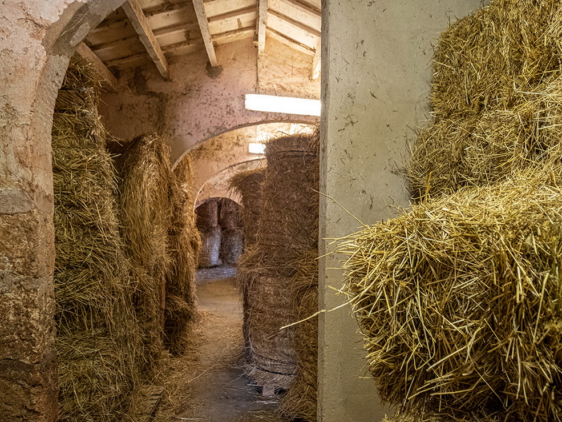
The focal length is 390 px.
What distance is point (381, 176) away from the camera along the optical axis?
1.97 metres

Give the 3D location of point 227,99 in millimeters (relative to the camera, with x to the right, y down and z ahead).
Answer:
(-735, -1541, 5330)

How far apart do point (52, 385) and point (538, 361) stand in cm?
215

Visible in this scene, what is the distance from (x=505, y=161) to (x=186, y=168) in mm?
4424

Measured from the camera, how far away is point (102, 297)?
97.3 inches

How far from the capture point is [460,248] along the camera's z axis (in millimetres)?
951

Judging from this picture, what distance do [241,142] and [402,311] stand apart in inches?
312

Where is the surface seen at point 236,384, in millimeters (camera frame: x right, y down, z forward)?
(-440, 1715, 3807)

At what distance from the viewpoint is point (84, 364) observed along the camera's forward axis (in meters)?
2.36

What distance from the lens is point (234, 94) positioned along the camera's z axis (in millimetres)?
5350

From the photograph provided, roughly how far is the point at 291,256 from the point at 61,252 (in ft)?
5.61

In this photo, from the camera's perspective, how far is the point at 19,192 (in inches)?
70.7

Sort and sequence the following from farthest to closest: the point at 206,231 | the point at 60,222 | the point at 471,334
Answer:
the point at 206,231 > the point at 60,222 > the point at 471,334

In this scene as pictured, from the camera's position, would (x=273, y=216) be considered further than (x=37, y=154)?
Yes

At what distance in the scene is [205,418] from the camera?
3.17 metres

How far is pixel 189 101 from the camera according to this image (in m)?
5.27

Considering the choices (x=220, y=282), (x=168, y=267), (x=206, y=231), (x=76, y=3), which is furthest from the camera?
(x=206, y=231)

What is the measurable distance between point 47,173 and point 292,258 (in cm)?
192

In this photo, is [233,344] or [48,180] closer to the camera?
[48,180]

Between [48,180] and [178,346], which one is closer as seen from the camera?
[48,180]

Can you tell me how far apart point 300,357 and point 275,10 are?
4006mm

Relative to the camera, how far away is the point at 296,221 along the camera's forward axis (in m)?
3.20

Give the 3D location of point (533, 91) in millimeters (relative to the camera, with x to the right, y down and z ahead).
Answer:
(891, -422, 1366)
